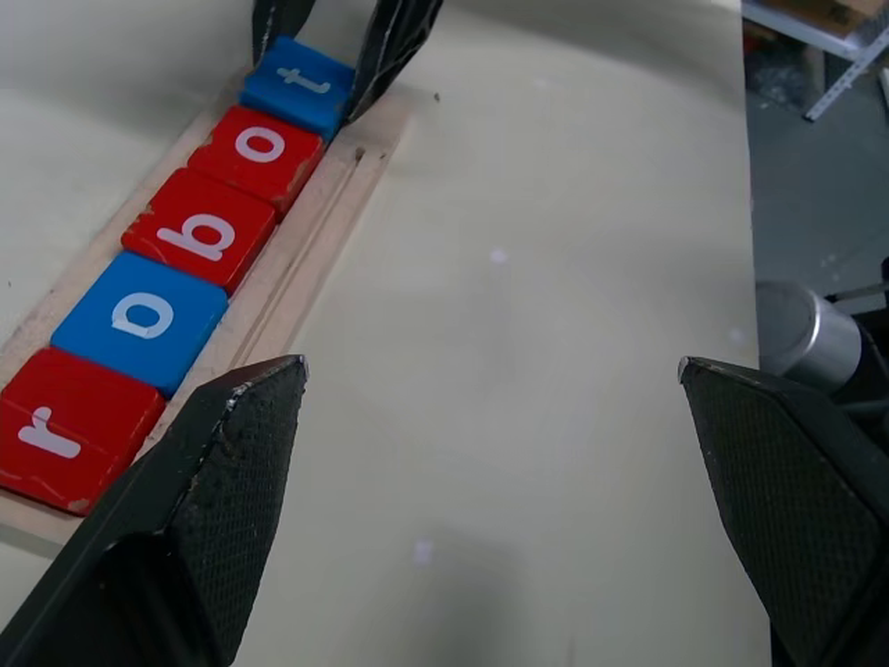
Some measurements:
The real-world width of the blue tile at (143, 323) is close to 32 millimetres.
The depth at the blue tile at (143, 323) is 135 millimetres.
